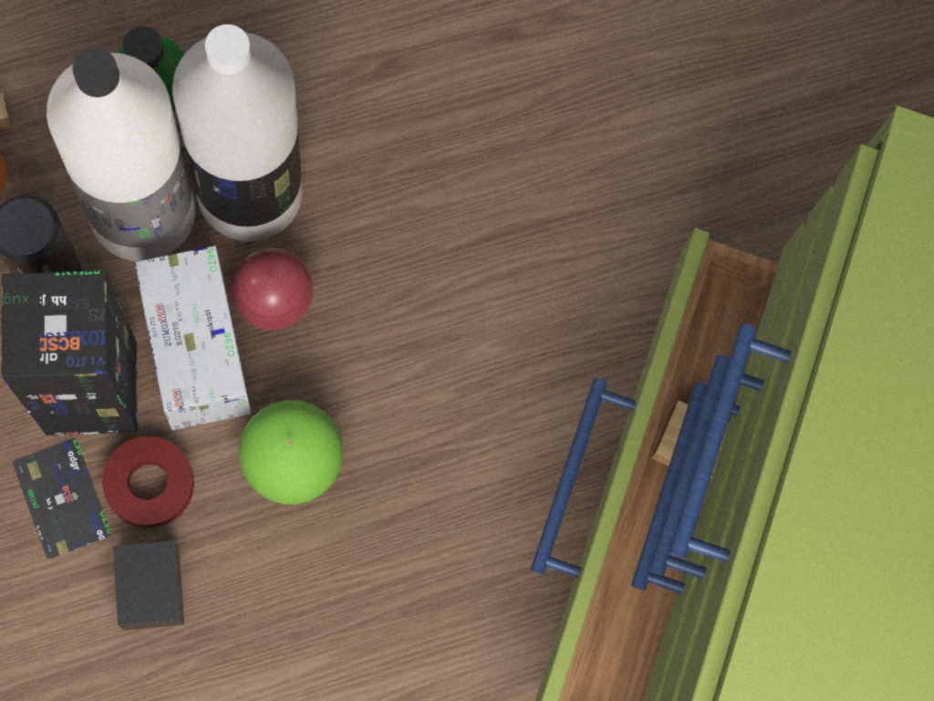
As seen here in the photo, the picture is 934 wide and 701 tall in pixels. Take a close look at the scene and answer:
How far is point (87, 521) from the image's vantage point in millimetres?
1541

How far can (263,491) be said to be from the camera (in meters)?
1.51

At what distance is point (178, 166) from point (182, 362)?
0.15 m

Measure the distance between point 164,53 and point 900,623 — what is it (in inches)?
28.16

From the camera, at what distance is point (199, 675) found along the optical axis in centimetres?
151.8

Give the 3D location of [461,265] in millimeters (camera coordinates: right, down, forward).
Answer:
(-5, -71, 1612)

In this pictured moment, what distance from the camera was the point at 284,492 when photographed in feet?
4.92

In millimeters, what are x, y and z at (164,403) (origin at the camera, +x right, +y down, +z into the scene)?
(-234, 41, 1494)

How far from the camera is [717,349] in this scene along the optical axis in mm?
1503

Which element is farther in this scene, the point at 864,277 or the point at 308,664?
the point at 308,664

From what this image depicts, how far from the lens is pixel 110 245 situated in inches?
61.92

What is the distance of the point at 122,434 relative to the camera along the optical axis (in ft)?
5.12

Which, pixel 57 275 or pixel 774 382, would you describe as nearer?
pixel 774 382

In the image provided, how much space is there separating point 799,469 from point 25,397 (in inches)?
23.24

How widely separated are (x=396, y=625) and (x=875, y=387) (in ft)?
1.70

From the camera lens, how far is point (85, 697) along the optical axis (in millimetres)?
1509
